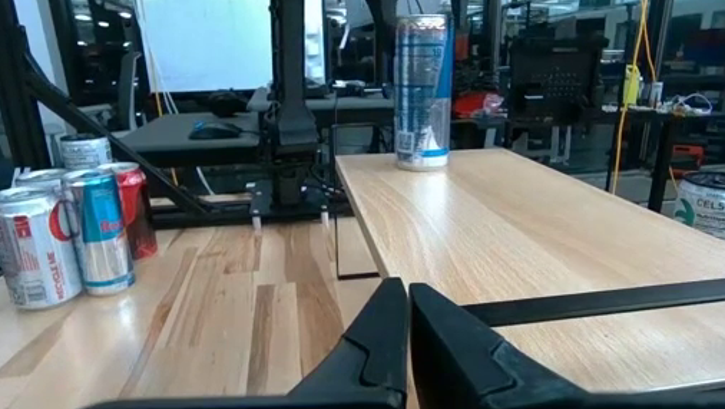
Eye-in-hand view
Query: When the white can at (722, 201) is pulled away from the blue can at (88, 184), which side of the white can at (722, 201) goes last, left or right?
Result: left
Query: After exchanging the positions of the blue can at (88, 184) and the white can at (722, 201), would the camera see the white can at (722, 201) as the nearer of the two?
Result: no
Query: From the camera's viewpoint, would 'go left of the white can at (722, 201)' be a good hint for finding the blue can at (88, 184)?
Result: yes
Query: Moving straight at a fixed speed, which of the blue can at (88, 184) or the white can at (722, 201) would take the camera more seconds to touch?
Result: the blue can
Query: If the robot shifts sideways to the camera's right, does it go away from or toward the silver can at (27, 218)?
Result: away from
